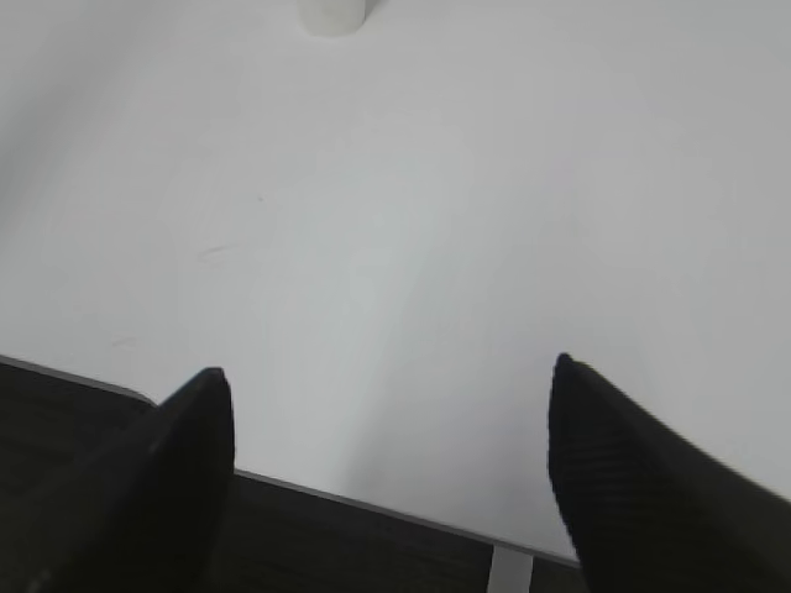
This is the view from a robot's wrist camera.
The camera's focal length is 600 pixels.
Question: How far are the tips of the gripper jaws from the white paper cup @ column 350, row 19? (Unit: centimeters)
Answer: 43 centimeters

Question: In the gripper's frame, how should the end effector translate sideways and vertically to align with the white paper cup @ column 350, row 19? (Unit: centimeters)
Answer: left 2 centimeters, then up 6 centimeters

